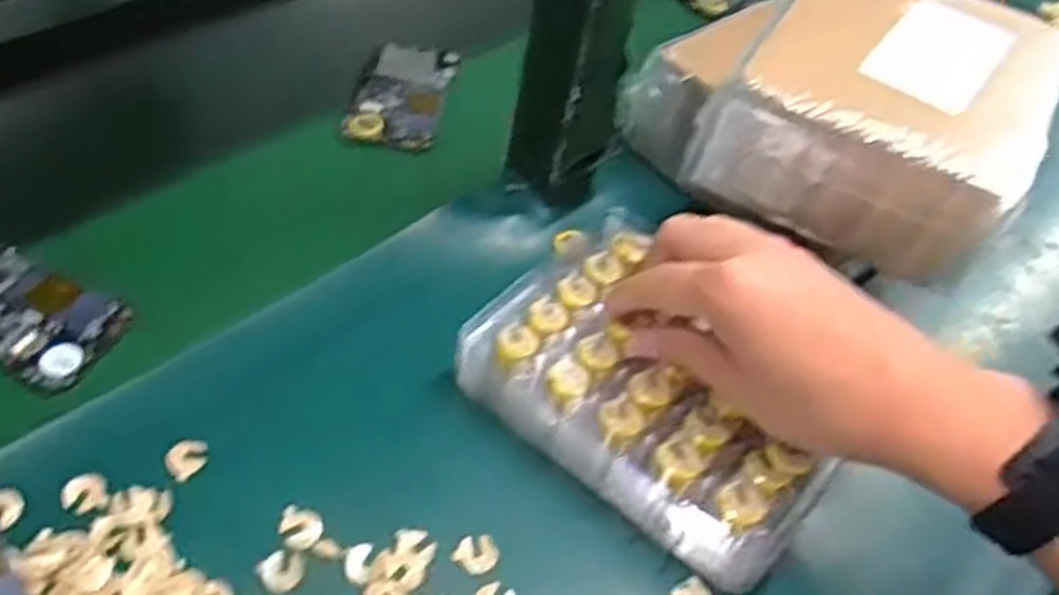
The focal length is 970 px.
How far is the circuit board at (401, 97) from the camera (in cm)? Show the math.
Edge pixels: (417, 46), (383, 145)
Real size ≈ 7.6 cm
Size in pixels = sqrt((417 - 383)^2 + (145 - 46)^2) = 105 px
Depth = focal length * real size / size in pixels = 970 * 7.6 / 105 = 70.2 cm
